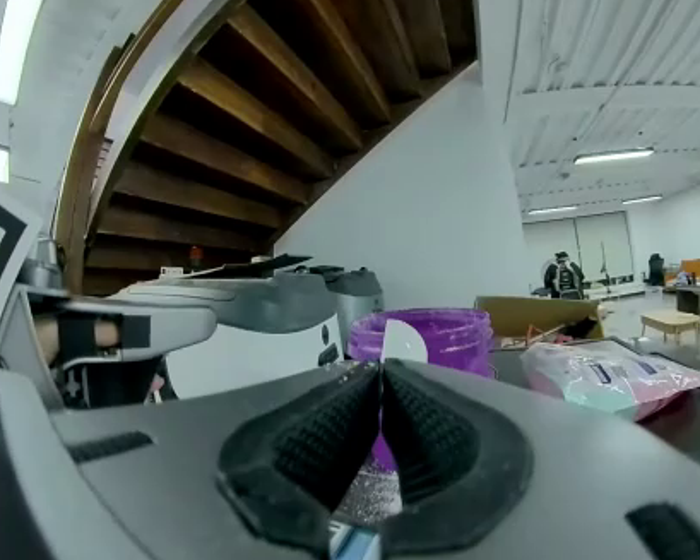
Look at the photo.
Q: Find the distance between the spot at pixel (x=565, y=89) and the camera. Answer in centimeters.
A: 143.0
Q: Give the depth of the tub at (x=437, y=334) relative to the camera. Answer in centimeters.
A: 22.9
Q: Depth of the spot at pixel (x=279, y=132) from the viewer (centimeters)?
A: 119.4
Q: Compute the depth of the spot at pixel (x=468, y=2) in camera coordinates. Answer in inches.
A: 33.1
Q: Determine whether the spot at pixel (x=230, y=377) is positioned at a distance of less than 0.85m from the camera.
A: Yep
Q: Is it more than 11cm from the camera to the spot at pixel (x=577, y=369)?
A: Yep
